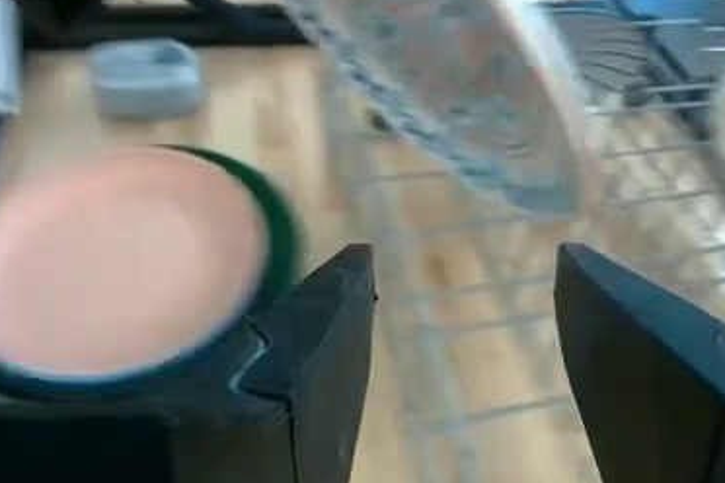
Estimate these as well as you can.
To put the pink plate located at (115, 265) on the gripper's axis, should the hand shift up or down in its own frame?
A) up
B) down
B) down
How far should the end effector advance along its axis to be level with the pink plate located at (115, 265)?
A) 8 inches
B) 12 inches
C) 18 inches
B) 12 inches
